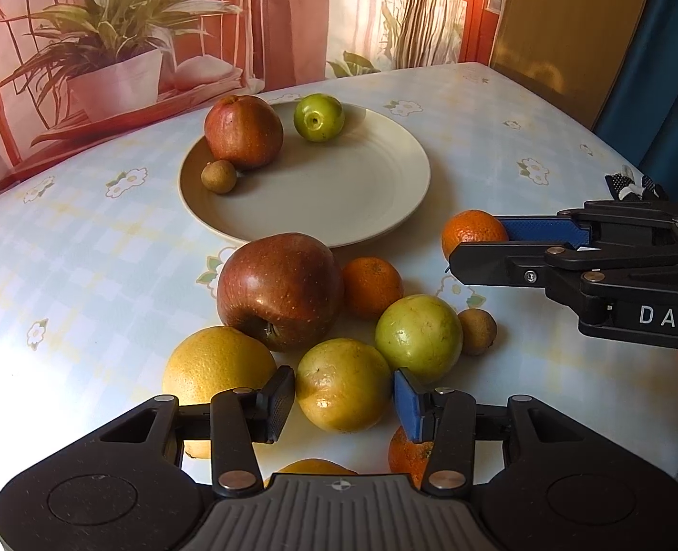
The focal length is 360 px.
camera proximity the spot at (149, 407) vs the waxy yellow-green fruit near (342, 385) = the spot at (149, 407)
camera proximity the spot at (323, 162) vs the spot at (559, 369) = the spot at (559, 369)
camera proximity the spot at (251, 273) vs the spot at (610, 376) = the spot at (251, 273)
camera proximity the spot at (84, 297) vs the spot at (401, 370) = the spot at (401, 370)
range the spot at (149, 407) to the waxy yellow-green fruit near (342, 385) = 6.9 centimetres
